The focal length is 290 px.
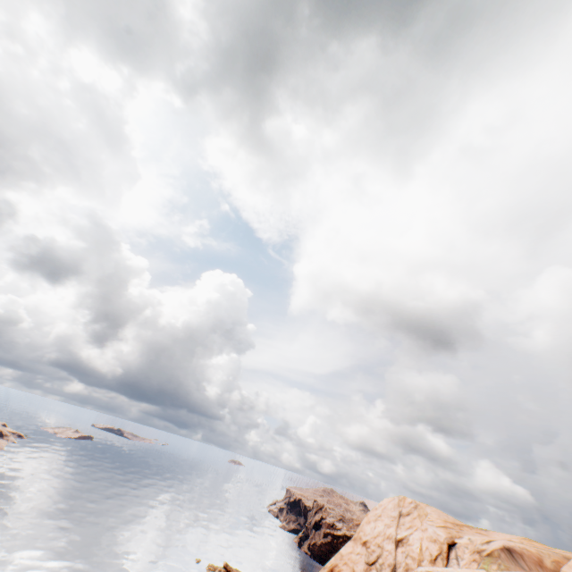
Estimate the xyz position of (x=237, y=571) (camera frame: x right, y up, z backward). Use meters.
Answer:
(-11.85, -69.45, -69.56)

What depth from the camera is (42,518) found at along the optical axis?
68.8m

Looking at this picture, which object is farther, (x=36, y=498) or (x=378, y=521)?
(x=36, y=498)

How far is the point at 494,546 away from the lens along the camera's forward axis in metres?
30.7

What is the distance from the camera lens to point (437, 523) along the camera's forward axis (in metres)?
40.2

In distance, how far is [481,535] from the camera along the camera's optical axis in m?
38.2

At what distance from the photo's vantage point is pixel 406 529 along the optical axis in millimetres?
46156

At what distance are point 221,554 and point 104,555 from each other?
1240 inches

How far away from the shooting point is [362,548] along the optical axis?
49.3 metres

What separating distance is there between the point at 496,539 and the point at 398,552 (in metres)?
17.6

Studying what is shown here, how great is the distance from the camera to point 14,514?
6694cm

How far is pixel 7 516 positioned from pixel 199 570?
45.6m

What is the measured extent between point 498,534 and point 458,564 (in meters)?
12.8

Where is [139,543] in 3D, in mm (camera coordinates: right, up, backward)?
(-36213, -63898, -70875)

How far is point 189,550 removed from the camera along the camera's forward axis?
246 feet

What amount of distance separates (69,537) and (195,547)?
31.3m

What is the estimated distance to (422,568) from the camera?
18.8 meters

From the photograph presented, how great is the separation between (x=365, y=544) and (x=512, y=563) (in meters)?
28.4

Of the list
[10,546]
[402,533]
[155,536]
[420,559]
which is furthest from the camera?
[155,536]

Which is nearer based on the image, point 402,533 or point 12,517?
point 402,533

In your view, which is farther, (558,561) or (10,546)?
(10,546)

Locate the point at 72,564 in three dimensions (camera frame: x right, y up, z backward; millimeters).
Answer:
(-41132, -53722, -55188)

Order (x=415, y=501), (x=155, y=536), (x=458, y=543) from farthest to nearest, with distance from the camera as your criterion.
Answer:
(x=155, y=536), (x=415, y=501), (x=458, y=543)
